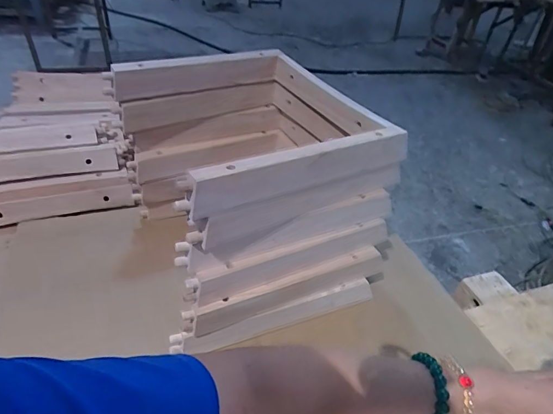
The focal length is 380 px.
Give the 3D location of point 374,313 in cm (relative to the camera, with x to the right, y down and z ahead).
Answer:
(15.1, 16.3, 57.7)

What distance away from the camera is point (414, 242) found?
186.0 cm

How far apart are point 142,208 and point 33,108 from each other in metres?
0.447

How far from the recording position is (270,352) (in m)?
0.299

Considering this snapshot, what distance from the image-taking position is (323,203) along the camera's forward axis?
1.516 ft

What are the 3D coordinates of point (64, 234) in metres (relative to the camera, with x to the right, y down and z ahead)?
(-0.350, 0.046, 0.624)

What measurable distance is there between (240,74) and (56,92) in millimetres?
499

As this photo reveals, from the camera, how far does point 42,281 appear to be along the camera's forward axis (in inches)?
22.43

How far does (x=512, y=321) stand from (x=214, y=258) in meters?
0.518

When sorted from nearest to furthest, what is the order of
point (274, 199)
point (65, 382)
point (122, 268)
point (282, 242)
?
point (65, 382), point (274, 199), point (282, 242), point (122, 268)

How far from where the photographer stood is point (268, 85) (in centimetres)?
66.7

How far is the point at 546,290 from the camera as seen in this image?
27.07 inches

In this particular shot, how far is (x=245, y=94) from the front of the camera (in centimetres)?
65.1

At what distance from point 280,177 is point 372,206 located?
0.176m

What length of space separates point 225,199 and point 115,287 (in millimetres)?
321

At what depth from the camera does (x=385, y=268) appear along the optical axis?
2.094 ft

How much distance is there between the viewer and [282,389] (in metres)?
0.285

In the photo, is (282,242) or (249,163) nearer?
(249,163)

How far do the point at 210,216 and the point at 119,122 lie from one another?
266mm

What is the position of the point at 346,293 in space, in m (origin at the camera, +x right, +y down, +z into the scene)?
(0.102, 0.126, 0.547)

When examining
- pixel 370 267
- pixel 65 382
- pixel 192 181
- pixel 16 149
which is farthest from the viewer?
pixel 16 149

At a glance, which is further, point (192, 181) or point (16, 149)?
point (16, 149)

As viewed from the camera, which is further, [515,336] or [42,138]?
[42,138]
